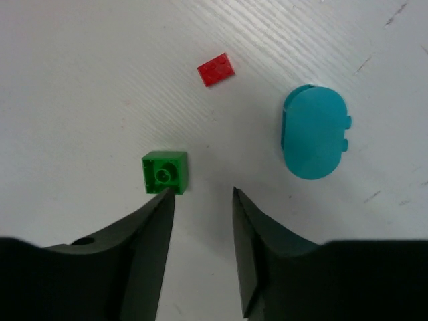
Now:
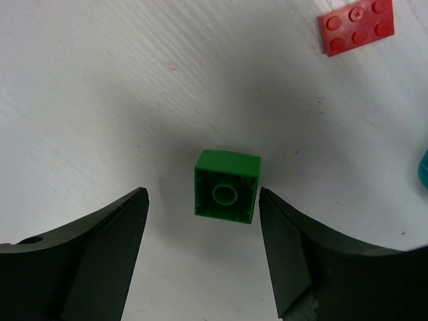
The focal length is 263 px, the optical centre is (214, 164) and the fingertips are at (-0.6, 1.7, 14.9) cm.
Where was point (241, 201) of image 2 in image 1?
[173, 179]
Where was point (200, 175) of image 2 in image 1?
[146, 164]
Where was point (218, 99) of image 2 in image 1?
[155, 119]
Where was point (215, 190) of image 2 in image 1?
[156, 173]
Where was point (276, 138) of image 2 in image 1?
[193, 139]
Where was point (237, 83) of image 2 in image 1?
[164, 108]
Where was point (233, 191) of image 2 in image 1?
[167, 172]
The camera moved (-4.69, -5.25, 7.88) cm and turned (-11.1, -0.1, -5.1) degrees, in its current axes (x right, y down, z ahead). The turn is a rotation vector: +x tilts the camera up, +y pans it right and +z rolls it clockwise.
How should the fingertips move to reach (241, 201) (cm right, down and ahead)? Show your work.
In image 1: (173, 179)
Lens distortion: small
Corrected for the turn = (173, 179) rotated by (11.1, 0.1, 5.1) degrees = (174, 124)
Disparity in y = 124 - 201 = -77 px
Pixels from centre = 124 - 164 = -40 px
Depth = (focal length · move down - pixels from centre · move ahead) / disparity = (263 · (-5.25) - (-40) · 7.88) / (-77) = (-1380.75 - (-315.2)) / (-77) = -1065.55 / (-77) = 13.8 cm
Right of the camera = (x - centre x) · depth / focal length = (241 - 214) · 13.8 / 263 = 1.4 cm
Down from the camera = (y - centre y) · depth / focal length = (201 - 164) · 13.8 / 263 = 1.9 cm
Offset = (right, down, depth) - fingertips = (1.4, 1.9, 13.8) - (-0.6, 1.7, 14.9) = (2.0, 0.2, -1.1) cm
Between the fingers? maybe
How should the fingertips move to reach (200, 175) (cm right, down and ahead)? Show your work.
In image 1: (146, 164)
Lens distortion: small
Corrected for the turn = (146, 164) rotated by (11.1, 0.1, 5.1) degrees = (148, 106)
Disparity in y = 106 - 175 = -69 px
Pixels from centre = 106 - 164 = -58 px
Depth = (focal length · move down - pixels from centre · move ahead) / disparity = (263 · (-5.25) - (-58) · 7.88) / (-69) = (-1380.75 - (-457.04)) / (-69) = -923.71 / (-69) = 13.4 cm
Right of the camera = (x - centre x) · depth / focal length = (200 - 214) · 13.4 / 263 = -0.7 cm
Down from the camera = (y - centre y) · depth / focal length = (175 - 164) · 13.4 / 263 = 0.6 cm
Offset = (right, down, depth) - fingertips = (-0.7, 0.6, 13.4) - (-0.6, 1.7, 14.9) = (-0.1, -1.1, -1.5) cm
Between the fingers? no
